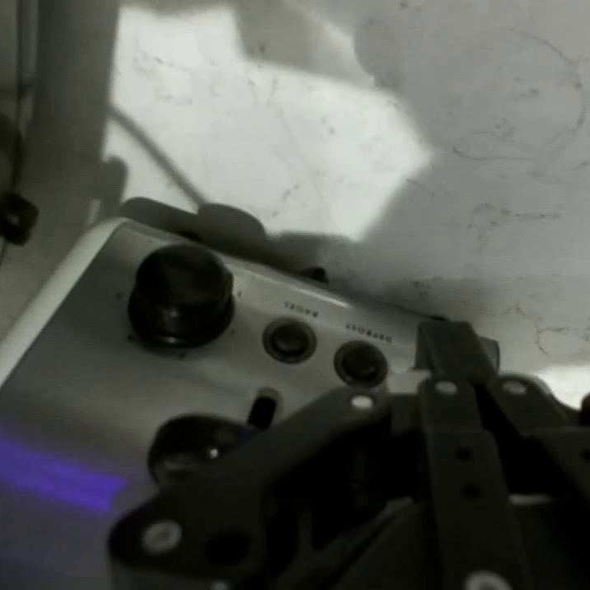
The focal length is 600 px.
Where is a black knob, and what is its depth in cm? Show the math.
Pixel: (182, 306)
Endpoints: (181, 244), (181, 346)
Size in pixels = 346 − 244 = 102 px
Physical size ≈ 2.9 cm
Distance from the camera = focal length × physical size / size in pixels = 600 × 2.9 / 102 = 17.1 cm
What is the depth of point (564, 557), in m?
0.084
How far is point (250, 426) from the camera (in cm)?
15.6
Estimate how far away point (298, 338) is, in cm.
17.8
